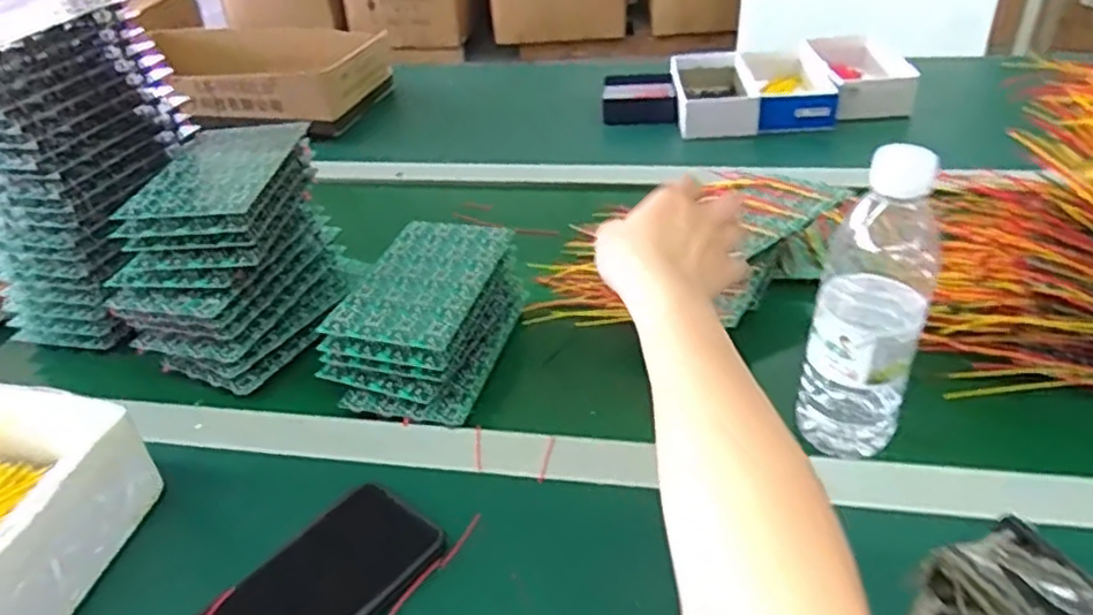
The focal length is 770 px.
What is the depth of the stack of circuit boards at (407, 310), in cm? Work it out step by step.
Opposite edges: (317, 328), (514, 328)
Actual size ≈ 16.3 cm
Apparent size = 514 − 317 = 197 px
Depth = focal length × actual size ÷ apparent size = 770 × 16.3 ÷ 197 = 63.7 cm
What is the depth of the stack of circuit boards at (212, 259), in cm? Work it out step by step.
Opposite edges: (237, 127), (237, 395)
Actual size ≈ 23.0 cm
Apparent size = 395 − 127 = 268 px
Depth = focal length × actual size ÷ apparent size = 770 × 23.0 ÷ 268 = 66.1 cm
